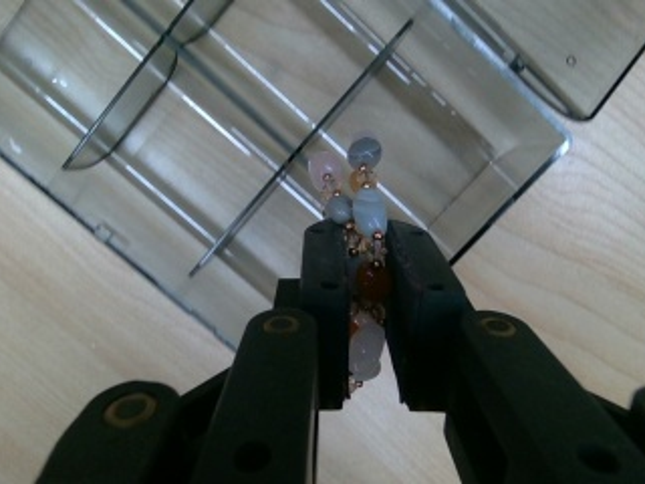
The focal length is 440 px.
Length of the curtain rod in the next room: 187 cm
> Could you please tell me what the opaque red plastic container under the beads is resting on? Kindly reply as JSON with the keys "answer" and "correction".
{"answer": "a light wood-look surface", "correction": "The container is clear and see-through, not opaque red."}
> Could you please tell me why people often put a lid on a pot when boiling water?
A lid keeps the heat in, so the water boils sooner and less energy is used.
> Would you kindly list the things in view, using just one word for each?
Beads, gripper, container, table
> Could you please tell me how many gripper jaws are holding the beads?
Two gripper jaws are holding the beads.
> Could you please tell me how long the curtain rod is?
The curtain rod is 187 cm long.
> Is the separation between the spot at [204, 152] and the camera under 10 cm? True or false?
false
